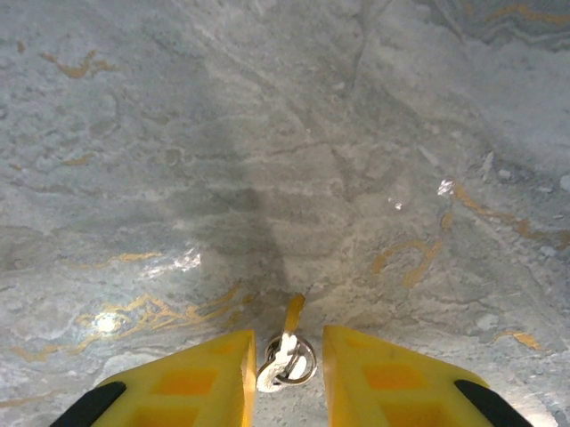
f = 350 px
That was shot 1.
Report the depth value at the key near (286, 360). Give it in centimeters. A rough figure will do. 10 centimetres
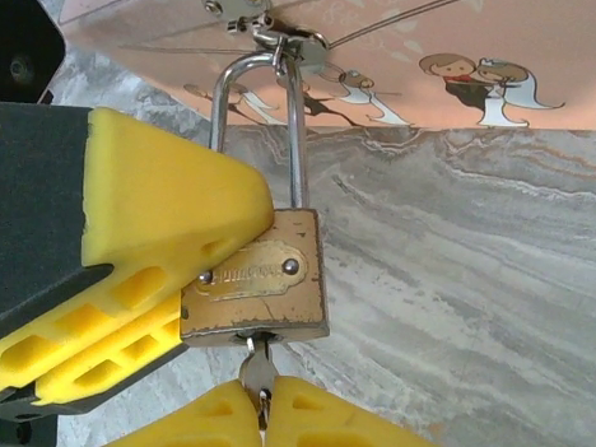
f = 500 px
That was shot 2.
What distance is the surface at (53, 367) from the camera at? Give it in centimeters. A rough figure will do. 10 centimetres
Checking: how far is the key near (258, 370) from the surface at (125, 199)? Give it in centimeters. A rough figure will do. 4 centimetres
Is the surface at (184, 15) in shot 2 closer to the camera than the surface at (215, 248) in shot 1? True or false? false
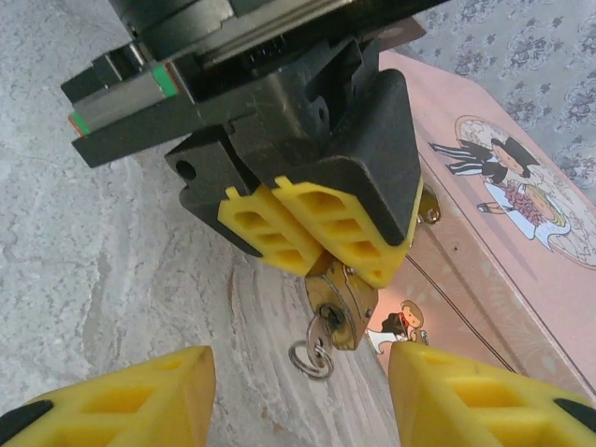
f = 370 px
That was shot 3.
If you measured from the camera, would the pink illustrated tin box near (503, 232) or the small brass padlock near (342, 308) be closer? the small brass padlock
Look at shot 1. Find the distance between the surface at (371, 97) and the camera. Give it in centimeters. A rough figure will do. 8 centimetres
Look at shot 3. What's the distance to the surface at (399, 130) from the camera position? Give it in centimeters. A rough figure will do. 10 centimetres
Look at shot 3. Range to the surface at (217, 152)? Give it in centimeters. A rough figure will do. 9 centimetres
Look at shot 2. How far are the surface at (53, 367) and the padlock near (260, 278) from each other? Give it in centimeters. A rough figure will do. 5 centimetres
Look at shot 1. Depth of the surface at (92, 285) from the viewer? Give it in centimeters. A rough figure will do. 10 centimetres
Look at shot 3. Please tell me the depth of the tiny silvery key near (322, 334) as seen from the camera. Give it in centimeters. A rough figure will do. 12 centimetres
